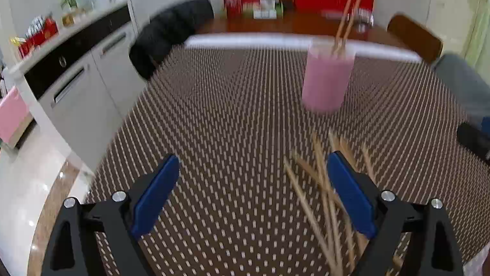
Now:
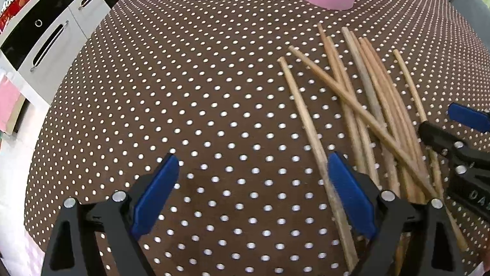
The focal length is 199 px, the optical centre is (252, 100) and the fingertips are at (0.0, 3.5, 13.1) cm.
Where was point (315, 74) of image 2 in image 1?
[307, 173]
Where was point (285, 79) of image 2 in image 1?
[287, 174]
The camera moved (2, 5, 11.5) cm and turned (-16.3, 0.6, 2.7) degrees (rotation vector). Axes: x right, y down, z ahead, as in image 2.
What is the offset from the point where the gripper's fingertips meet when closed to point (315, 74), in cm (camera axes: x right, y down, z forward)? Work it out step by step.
Match in image 1: (307, 173)
Lens distortion: too large to triangulate
Depth ~ 16.2 cm
Right of the camera ~ 5.4 cm
Down from the camera ~ -2.2 cm
Offset = (right, down, depth) - fingertips = (5.4, -2.2, 16.2) - (0.0, 3.5, 13.1) = (5.4, -5.7, 3.1) cm
Would the fingertips close on that exact spot? no
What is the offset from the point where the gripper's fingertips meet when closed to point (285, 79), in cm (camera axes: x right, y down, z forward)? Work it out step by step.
Match in image 1: (287, 174)
Lens distortion: too large to triangulate
Depth ~ 16.1 cm
Right of the camera = (x - centre x) * depth / focal length = (285 - 252) * 16.1 / 199 = 2.7 cm
Down from the camera = (y - centre y) * depth / focal length = (79 - 100) * 16.1 / 199 = -1.7 cm
Offset = (right, down, depth) - fingertips = (2.7, -1.7, 16.1) - (0.0, 3.5, 13.1) = (2.7, -5.2, 3.0) cm
Would the fingertips close on that exact spot? no
